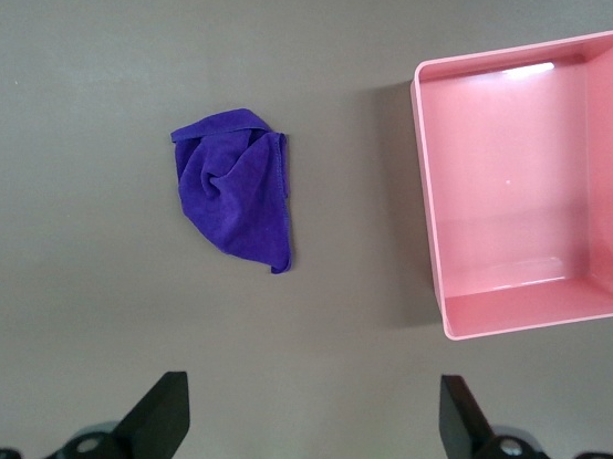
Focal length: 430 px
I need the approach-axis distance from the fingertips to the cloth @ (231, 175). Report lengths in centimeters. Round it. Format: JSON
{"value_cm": 37}
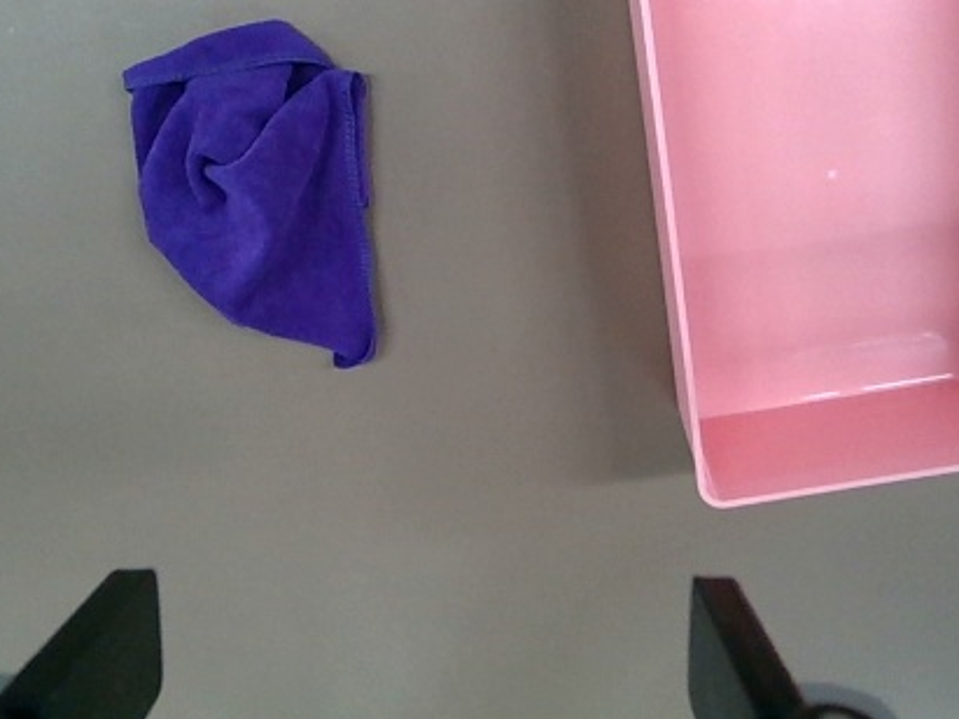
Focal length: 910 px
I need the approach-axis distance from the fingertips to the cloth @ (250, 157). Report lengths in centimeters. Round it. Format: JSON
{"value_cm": 36}
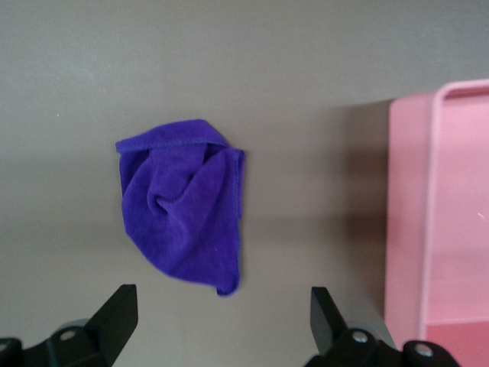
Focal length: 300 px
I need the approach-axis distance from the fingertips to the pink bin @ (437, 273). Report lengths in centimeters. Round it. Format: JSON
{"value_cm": 20}
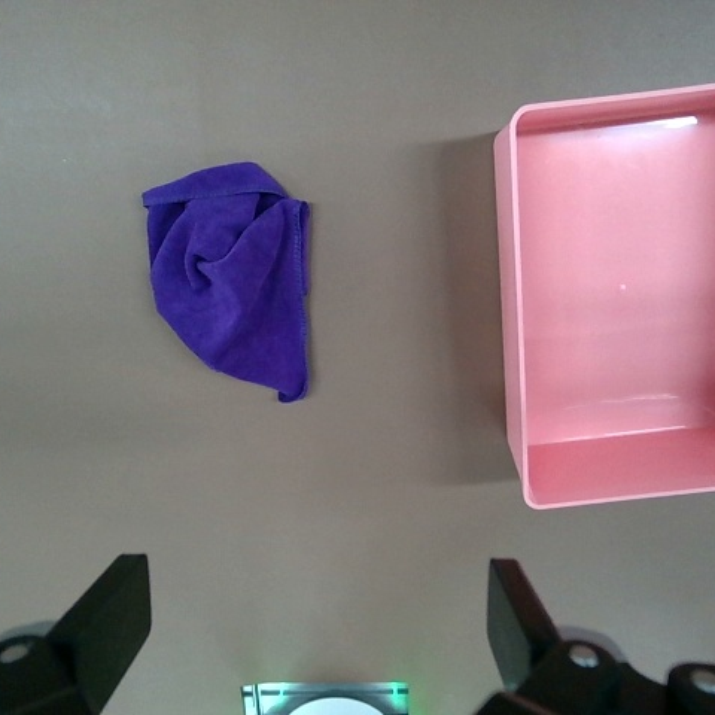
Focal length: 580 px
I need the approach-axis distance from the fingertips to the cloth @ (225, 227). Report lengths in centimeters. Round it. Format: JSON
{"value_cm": 34}
